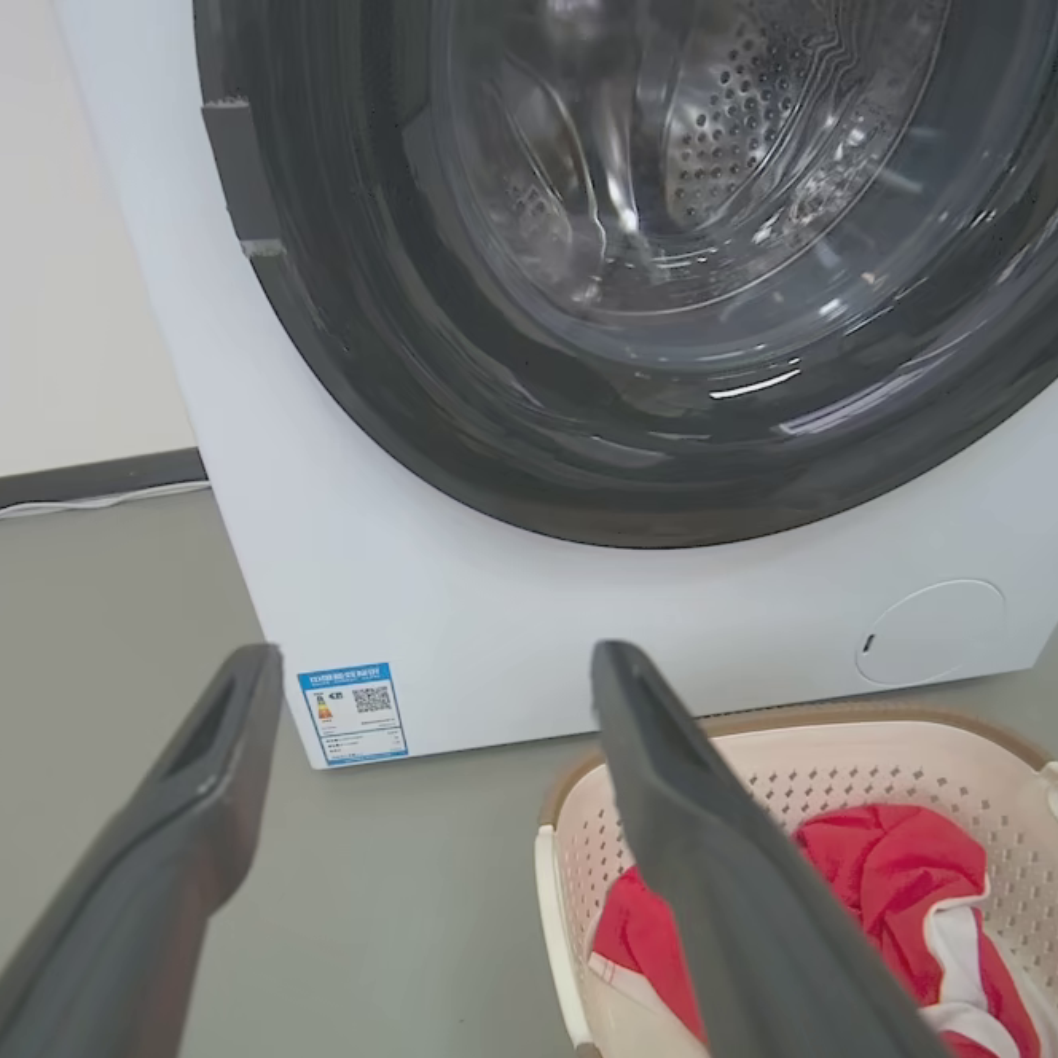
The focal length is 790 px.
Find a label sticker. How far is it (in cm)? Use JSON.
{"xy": [349, 695], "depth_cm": 58.8}
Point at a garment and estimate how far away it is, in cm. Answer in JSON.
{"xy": [894, 858], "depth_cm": 46.3}
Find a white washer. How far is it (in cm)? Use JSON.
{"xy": [725, 408], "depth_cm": 45.5}
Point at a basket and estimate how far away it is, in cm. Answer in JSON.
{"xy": [824, 759], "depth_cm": 50.2}
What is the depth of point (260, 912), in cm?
57.8
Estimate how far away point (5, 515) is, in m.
1.038
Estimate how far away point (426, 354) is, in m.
0.407
